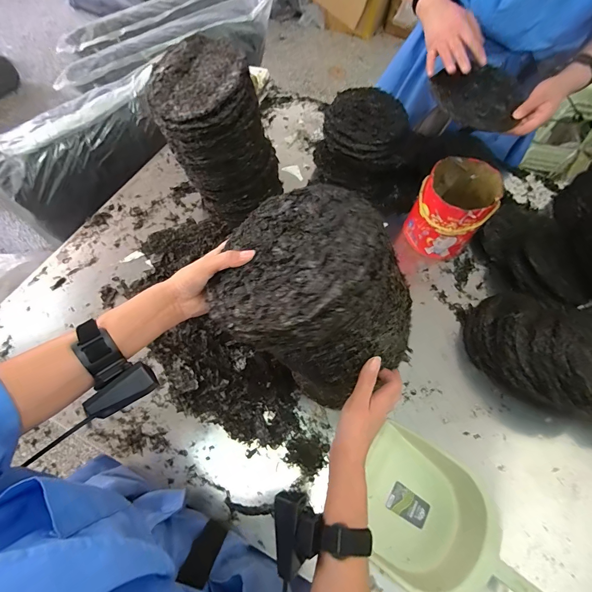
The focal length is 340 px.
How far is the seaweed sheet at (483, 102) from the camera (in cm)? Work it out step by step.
Endpoints: (434, 96), (525, 96)
True span ≈ 19.1 cm
Span in pixels = 525 - 434 = 91 px
Depth = focal length · true span / span in pixels = 340 · 19.1 / 91 = 71.4 cm
